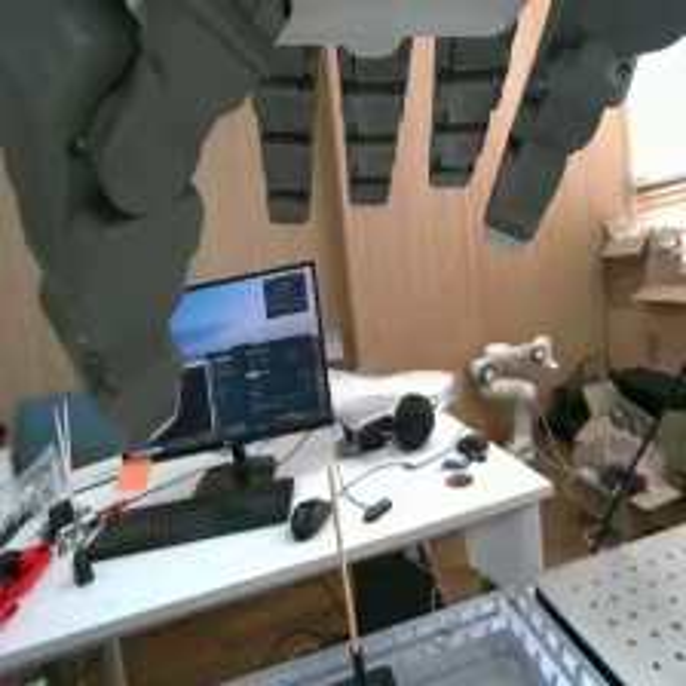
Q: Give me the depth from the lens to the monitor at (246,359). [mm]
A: 1087 mm
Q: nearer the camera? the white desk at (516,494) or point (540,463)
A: The white desk at (516,494)
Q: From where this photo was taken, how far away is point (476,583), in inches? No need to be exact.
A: 72 in
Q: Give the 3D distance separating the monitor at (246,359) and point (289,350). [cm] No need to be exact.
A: 11 cm
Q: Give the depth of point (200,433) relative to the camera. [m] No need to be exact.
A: 1.08 m
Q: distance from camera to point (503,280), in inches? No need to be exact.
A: 113 in
